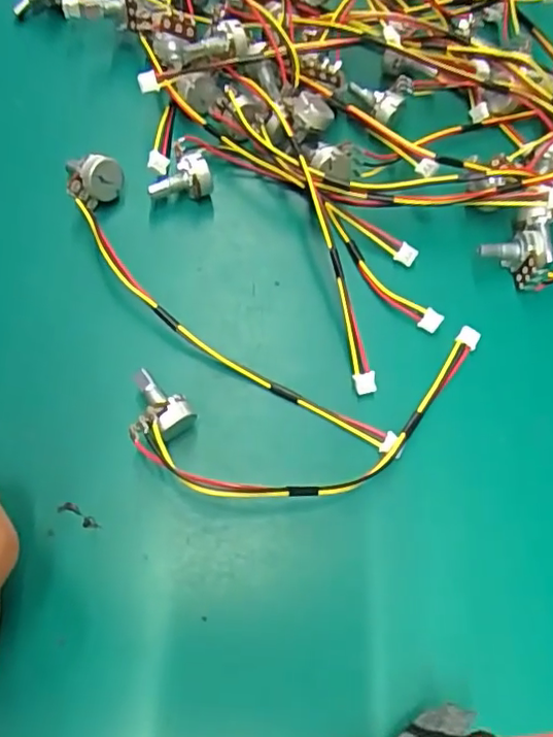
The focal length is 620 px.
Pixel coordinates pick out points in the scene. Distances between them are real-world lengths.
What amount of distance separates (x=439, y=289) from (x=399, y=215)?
3.9 cm

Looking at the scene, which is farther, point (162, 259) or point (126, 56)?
point (126, 56)

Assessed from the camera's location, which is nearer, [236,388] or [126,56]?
[236,388]

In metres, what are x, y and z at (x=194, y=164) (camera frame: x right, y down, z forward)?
(-0.032, -0.078, 0.241)

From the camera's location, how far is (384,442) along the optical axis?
0.21m

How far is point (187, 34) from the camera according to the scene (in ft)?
0.87

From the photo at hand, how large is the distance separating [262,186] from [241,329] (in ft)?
0.23

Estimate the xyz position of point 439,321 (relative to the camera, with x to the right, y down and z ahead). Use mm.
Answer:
(61, -18, 232)

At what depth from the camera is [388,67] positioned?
28.3 cm

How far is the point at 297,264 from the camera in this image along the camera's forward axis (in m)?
0.25

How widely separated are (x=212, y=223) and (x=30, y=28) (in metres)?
0.14

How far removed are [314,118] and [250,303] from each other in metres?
0.08

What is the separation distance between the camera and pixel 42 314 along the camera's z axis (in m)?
0.24

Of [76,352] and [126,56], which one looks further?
[126,56]

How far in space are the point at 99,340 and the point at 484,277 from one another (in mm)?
151

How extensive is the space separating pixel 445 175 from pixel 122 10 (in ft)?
0.51

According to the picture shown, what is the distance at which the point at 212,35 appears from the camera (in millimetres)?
254

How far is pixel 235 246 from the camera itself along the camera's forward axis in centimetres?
24.7

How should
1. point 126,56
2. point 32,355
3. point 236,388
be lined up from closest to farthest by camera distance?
point 236,388 → point 32,355 → point 126,56

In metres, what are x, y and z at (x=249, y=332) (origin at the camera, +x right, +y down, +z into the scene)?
(-0.010, -0.013, 0.231)

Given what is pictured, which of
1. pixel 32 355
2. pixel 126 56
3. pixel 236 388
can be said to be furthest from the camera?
pixel 126 56

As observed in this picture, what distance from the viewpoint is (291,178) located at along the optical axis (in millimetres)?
248

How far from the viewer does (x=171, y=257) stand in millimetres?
242
